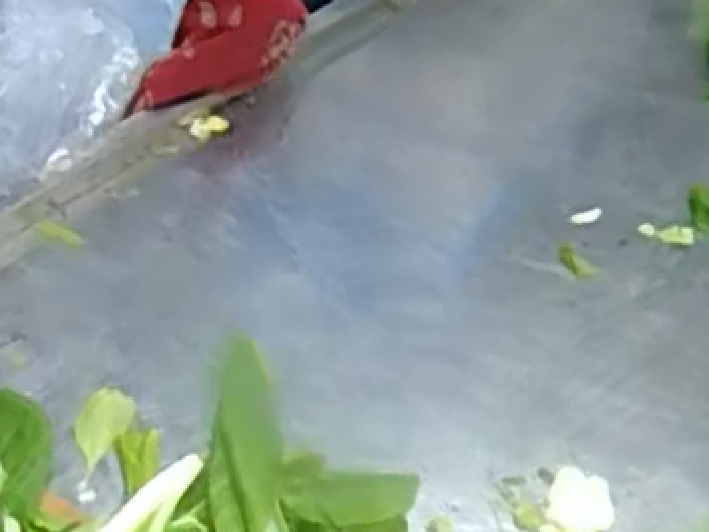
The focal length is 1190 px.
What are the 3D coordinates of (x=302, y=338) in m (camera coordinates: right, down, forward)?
(-0.028, 0.039, 0.641)

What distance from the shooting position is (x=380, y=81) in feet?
2.713

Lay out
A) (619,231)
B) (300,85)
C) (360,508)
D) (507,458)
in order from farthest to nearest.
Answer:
1. (300,85)
2. (619,231)
3. (507,458)
4. (360,508)

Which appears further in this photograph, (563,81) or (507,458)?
(563,81)

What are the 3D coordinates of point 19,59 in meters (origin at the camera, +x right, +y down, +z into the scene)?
(-0.207, -0.128, 0.723)

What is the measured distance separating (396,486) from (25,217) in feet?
0.923

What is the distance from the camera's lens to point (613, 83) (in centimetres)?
84.5

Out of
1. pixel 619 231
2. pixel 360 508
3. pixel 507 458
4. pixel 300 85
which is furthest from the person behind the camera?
pixel 300 85

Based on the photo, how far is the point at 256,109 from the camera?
776 mm

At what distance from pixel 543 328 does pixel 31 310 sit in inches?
11.04

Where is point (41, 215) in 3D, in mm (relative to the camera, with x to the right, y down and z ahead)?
(-183, -29, 687)

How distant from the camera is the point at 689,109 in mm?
808

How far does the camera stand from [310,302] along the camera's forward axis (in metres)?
0.664

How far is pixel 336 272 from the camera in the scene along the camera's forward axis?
67.8 centimetres

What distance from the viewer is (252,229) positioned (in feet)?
2.325

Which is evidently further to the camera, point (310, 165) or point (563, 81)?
point (563, 81)

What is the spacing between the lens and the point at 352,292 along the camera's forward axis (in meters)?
0.669

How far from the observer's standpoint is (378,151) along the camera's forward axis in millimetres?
775

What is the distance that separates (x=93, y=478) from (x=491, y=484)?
7.48 inches

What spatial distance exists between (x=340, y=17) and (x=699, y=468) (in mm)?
407

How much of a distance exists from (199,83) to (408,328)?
222 mm

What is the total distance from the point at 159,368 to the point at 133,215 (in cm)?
12.4

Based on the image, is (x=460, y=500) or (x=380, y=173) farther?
(x=380, y=173)
